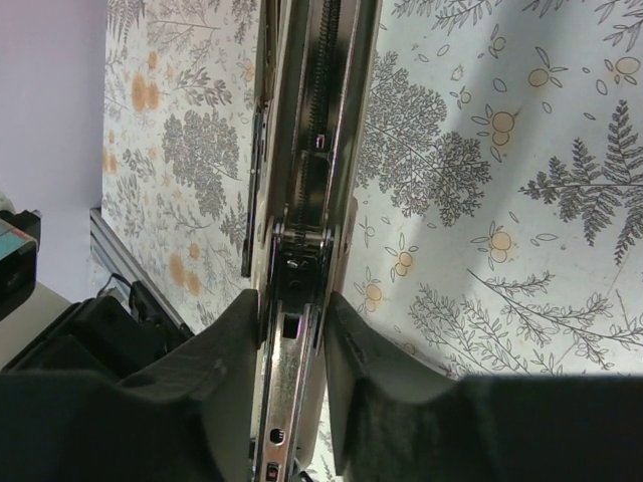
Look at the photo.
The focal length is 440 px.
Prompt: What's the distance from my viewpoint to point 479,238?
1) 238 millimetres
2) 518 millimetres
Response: 1) 238 millimetres

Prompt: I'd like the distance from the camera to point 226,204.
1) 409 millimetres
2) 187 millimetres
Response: 1) 409 millimetres

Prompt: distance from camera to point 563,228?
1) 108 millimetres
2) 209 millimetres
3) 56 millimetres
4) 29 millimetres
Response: 2) 209 millimetres

